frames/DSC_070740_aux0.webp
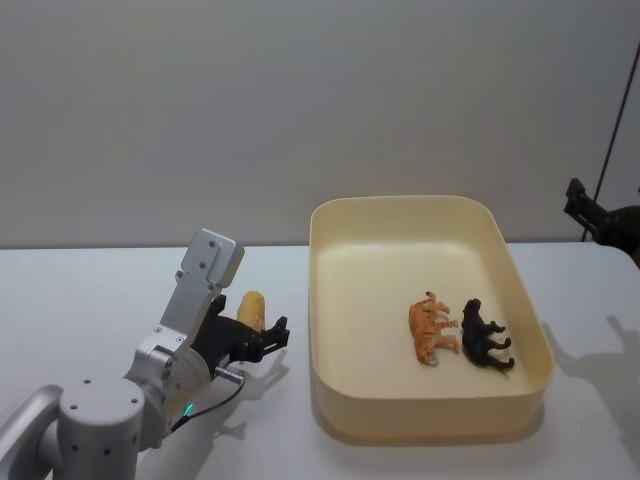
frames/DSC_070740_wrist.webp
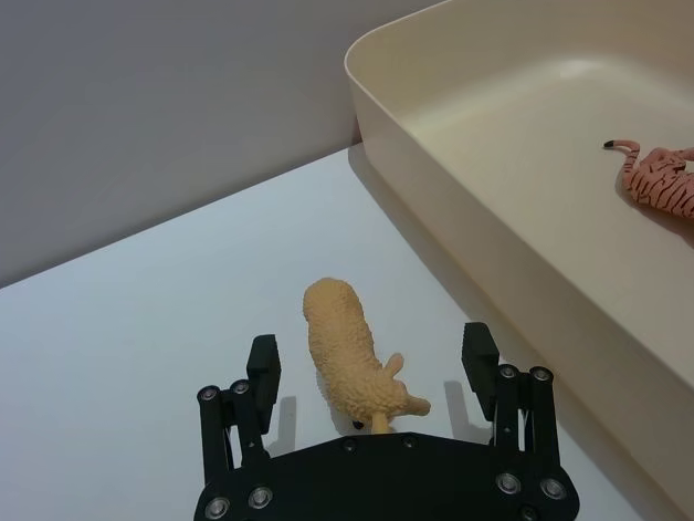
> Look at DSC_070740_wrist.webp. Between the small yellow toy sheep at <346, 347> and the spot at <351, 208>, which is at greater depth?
the spot at <351, 208>
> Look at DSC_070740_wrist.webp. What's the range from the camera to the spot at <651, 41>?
318 millimetres
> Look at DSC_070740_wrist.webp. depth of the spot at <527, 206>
274 millimetres
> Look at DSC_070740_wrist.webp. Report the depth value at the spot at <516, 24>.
328 millimetres
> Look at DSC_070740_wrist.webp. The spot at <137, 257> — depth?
288 millimetres
